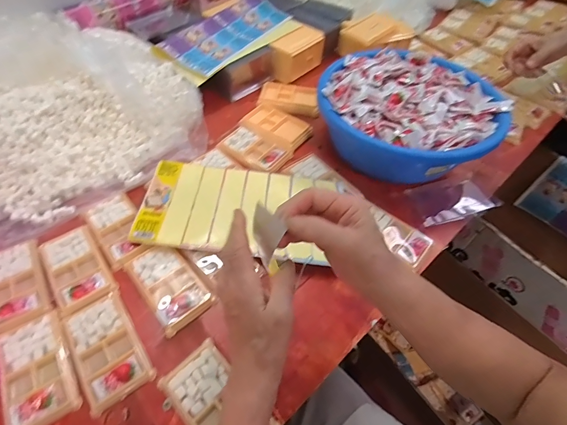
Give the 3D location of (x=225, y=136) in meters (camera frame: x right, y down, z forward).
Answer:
(-0.125, -0.160, 0.684)

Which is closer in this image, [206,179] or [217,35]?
[206,179]

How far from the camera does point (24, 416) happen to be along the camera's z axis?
359 mm

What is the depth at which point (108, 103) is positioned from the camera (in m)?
0.650

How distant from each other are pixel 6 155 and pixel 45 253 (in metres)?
0.206

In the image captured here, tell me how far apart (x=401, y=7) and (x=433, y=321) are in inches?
43.50

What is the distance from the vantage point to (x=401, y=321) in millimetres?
321

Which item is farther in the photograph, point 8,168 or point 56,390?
point 8,168

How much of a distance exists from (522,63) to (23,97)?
3.427 feet

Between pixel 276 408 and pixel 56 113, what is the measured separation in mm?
645

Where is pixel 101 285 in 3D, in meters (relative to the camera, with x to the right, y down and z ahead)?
(-0.269, 0.108, 0.464)

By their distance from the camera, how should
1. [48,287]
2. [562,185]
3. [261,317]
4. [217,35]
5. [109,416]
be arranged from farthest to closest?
[562,185] → [217,35] → [48,287] → [109,416] → [261,317]

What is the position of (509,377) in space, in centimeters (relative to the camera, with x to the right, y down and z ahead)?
(20.5, 15.1, 32.0)

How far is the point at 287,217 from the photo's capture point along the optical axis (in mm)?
293

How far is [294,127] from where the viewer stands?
700 millimetres

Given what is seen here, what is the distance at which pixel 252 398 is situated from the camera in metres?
0.268

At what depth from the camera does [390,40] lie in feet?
2.737

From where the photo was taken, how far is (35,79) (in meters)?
0.646

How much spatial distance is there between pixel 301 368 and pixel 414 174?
368mm

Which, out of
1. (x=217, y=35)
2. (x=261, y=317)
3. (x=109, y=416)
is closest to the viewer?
(x=261, y=317)

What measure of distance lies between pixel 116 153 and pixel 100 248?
20.4 cm

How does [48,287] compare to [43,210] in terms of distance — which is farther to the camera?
[43,210]

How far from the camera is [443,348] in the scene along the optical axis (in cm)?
32.9
